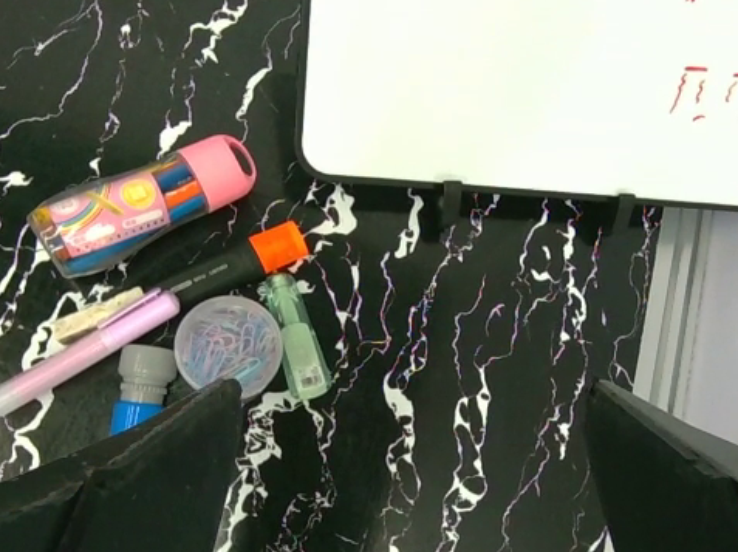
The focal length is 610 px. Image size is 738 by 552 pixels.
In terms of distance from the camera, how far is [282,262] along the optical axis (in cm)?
41.2

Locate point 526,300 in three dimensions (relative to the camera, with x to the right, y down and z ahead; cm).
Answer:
(12.1, 1.9, 45.5)

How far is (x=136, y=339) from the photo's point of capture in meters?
0.39

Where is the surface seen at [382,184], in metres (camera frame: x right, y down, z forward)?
(0.010, -0.063, 0.430)

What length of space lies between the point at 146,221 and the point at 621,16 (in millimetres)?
342

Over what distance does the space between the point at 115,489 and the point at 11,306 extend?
0.34m

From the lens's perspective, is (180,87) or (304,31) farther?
(180,87)

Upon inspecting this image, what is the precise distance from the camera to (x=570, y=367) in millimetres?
447

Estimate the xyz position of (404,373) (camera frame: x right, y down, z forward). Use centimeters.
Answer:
(2.5, 6.8, 41.9)

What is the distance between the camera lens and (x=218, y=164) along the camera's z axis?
0.39 m

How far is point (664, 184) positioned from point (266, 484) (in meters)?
0.38

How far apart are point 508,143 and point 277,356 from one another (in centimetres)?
22.3

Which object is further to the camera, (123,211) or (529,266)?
(529,266)

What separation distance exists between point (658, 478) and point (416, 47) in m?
0.35

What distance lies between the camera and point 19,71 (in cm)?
42.1

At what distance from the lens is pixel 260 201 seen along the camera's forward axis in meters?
0.43

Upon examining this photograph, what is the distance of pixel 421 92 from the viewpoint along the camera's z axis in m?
0.41

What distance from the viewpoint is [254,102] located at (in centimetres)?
45.2

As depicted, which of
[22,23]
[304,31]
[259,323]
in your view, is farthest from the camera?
[22,23]

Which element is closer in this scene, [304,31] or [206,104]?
[304,31]

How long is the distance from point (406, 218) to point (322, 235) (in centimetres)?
6.4

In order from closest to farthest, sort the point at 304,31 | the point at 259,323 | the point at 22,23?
the point at 259,323 → the point at 304,31 → the point at 22,23

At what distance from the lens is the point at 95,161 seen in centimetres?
41.6
